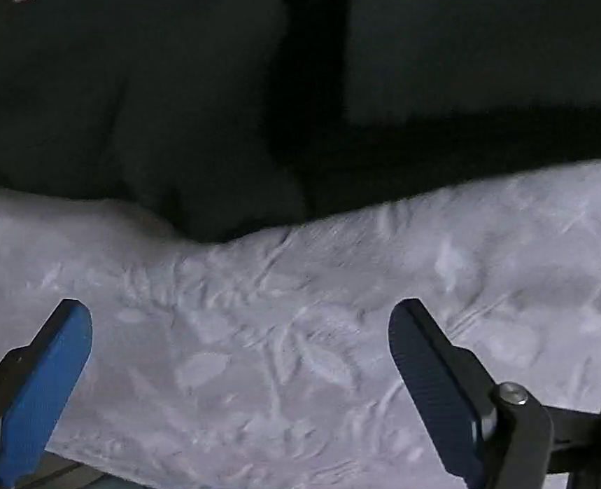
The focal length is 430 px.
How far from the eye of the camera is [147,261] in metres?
0.243

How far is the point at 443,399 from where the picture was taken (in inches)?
3.46

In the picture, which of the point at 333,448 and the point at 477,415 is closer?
the point at 477,415

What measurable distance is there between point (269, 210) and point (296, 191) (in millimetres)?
18

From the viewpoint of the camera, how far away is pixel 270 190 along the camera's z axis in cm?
23.2

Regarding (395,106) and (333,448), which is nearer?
(395,106)

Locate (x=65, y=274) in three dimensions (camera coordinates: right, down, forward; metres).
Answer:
(-0.150, 0.023, 0.250)

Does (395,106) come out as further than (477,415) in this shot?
Yes

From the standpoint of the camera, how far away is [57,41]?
0.228m

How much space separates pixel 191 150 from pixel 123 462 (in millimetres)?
220

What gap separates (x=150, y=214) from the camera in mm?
240

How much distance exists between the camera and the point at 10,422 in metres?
0.063

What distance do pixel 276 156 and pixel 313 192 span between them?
0.028 meters

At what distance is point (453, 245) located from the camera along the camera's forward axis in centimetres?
23.0

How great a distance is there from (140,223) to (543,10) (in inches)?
10.18

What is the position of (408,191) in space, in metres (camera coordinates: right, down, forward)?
(0.059, -0.027, 0.229)

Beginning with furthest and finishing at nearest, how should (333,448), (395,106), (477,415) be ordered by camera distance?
(333,448)
(395,106)
(477,415)

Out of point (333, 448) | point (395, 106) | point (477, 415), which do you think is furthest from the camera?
point (333, 448)

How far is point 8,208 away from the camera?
10.09 inches

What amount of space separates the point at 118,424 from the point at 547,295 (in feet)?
0.894

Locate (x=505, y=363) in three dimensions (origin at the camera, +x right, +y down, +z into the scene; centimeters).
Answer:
(12.0, 7.1, 22.5)

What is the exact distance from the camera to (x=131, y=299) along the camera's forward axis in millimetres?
244

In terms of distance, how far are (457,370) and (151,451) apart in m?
0.244
